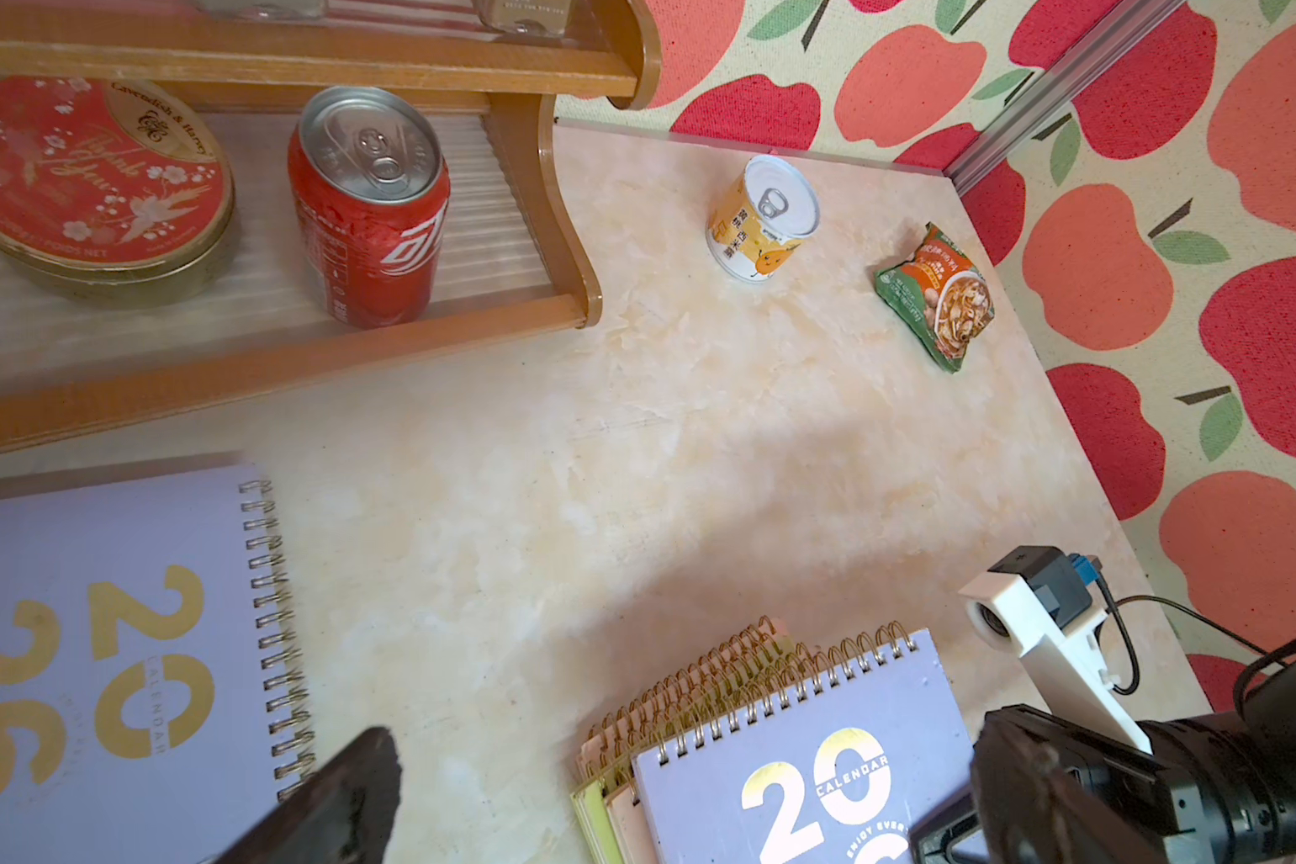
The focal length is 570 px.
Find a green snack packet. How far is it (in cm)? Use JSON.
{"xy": [935, 290], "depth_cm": 56.3}
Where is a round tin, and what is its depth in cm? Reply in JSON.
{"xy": [767, 214], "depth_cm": 43.9}
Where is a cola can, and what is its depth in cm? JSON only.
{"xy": [369, 175], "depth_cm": 23.5}
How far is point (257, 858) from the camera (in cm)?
6.7
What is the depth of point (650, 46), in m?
0.263
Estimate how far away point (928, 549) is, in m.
0.471
